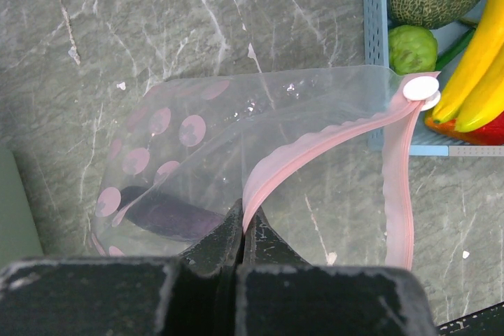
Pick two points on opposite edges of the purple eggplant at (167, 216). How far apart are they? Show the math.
Actual size ≈ 4.9 cm
Opposite edges: (160, 235), (175, 197)
Size in the image = √((175 - 160)² + (235 - 197)²) = 41 px
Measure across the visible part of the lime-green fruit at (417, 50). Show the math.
Actual size ≈ 5.2 cm
Opposite edges: (388, 50), (437, 50)
Size in the image = 437 - 388 = 49 px
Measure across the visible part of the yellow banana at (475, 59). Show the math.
Actual size ≈ 2.8 cm
Opposite edges: (464, 54), (489, 66)
Size in the image = √((489 - 464)² + (66 - 54)²) = 28 px
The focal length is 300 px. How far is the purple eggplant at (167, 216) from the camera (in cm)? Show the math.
Depth = focal length · actual size / size in the image = 300 · 4.9 / 41 = 35.9 cm
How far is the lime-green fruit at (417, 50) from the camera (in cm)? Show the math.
Depth = focal length · actual size / size in the image = 300 · 5.2 / 49 = 31.8 cm
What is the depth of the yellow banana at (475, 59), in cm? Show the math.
Depth = focal length · actual size / size in the image = 300 · 2.8 / 28 = 30.0 cm
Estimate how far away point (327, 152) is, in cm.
39.7
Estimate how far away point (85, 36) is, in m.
0.403
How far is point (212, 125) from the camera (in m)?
0.393
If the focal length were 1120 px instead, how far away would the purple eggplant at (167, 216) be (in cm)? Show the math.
Depth = focal length · actual size / size in the image = 1120 · 4.9 / 41 = 133.9 cm
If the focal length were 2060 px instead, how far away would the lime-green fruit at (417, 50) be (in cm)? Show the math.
Depth = focal length · actual size / size in the image = 2060 · 5.2 / 49 = 218.6 cm
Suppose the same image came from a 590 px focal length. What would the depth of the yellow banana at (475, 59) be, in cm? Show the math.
Depth = focal length · actual size / size in the image = 590 · 2.8 / 28 = 59.0 cm
